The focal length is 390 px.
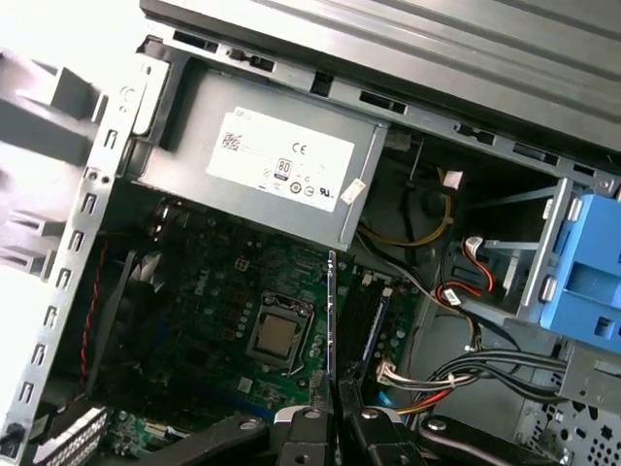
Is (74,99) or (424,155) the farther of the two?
(74,99)

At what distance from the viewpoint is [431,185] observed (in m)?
0.231

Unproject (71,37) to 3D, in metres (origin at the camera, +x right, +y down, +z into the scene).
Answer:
(-0.239, -0.201, 0.381)

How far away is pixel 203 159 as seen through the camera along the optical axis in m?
0.226

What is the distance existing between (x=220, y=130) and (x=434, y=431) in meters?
0.189

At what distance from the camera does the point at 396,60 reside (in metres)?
0.211

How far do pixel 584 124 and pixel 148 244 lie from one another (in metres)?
0.282

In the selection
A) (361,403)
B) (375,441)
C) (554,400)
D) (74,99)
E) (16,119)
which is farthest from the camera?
(74,99)

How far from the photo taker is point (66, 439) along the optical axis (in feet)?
0.953

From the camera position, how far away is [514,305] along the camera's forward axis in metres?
0.266

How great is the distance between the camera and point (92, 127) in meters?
0.378

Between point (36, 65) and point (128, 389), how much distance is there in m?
0.304

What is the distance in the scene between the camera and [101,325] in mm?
225

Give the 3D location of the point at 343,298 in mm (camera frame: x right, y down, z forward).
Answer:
(32, 57, 362)

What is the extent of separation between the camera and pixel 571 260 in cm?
21.3

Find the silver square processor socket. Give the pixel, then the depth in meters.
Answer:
[278,336], 0.361 meters

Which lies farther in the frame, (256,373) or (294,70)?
(256,373)

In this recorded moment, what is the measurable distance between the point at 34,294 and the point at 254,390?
0.787 ft
